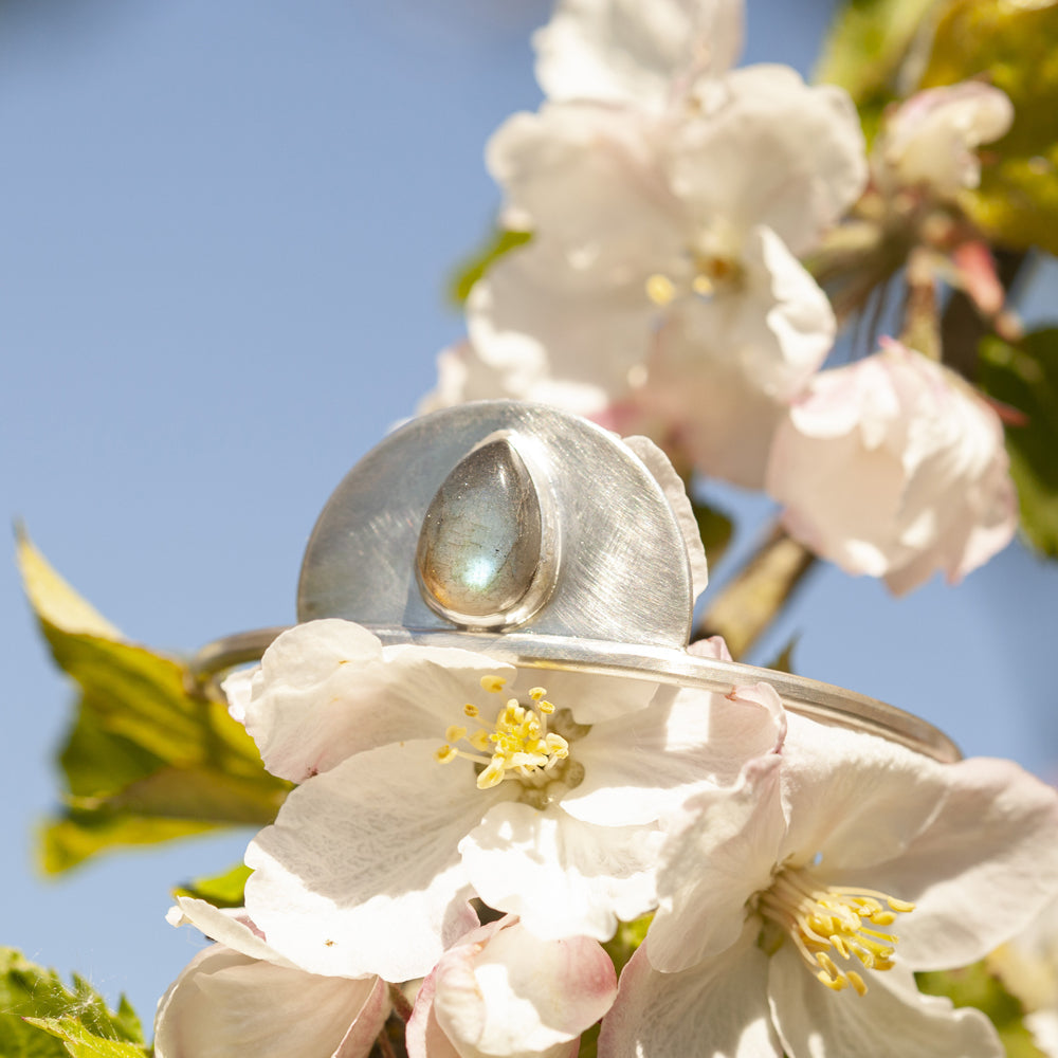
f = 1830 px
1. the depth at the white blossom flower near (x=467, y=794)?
133 mm.
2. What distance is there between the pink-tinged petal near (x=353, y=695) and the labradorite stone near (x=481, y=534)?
15 mm.
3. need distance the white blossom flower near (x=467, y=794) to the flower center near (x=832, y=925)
28 mm.
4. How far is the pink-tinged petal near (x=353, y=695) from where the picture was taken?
129 mm.
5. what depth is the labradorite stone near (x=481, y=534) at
131 mm.
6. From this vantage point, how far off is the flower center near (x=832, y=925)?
130 mm.
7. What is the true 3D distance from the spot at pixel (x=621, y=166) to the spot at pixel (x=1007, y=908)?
82 mm.
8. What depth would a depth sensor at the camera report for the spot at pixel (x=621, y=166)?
181 mm.
